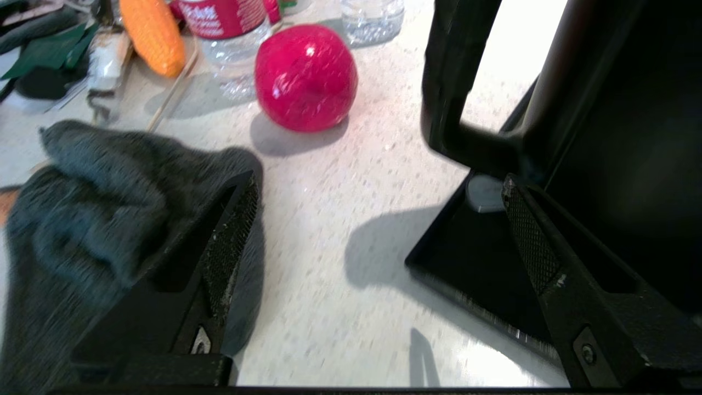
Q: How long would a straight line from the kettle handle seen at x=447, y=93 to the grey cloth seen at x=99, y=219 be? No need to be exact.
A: Approx. 21 cm
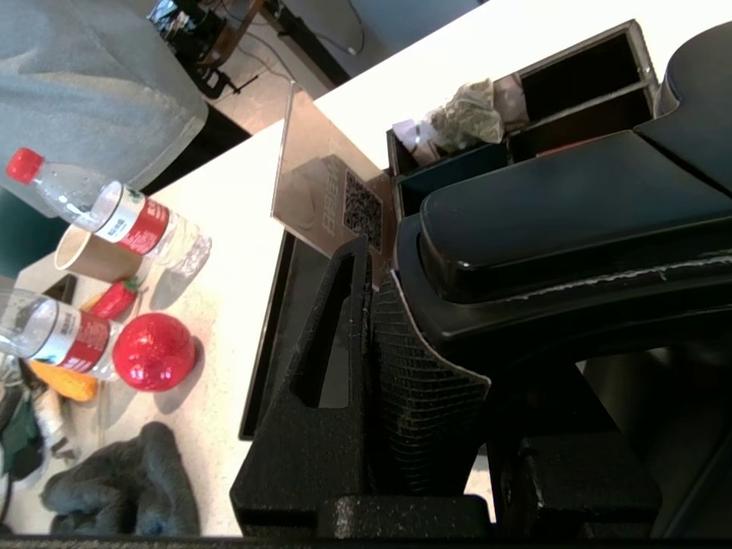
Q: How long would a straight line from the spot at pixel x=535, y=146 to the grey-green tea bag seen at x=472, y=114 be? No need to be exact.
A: Approx. 5 cm
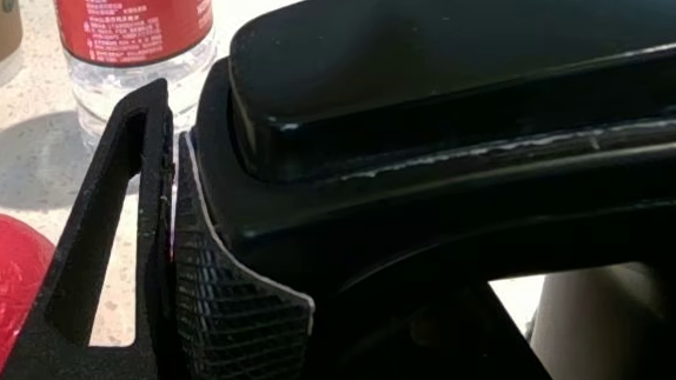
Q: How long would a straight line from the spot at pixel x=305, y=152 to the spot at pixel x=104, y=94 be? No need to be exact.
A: Approx. 24 cm
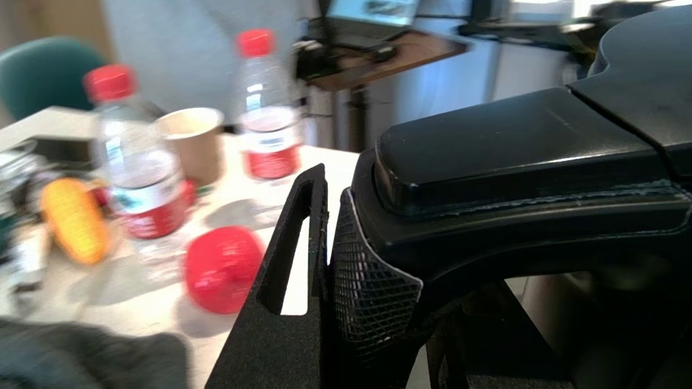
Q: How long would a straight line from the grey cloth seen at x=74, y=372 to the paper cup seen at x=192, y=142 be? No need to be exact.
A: Approx. 28 cm
